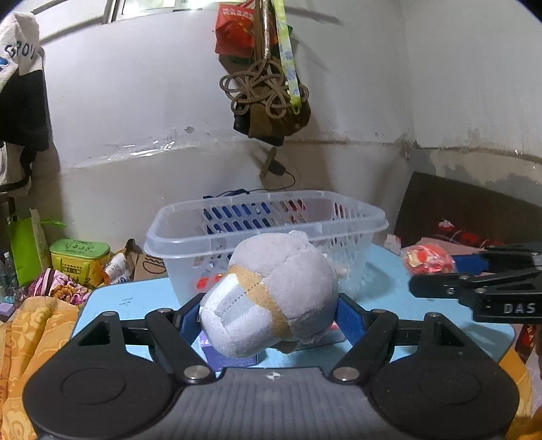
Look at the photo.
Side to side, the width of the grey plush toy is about 73 millimetres.
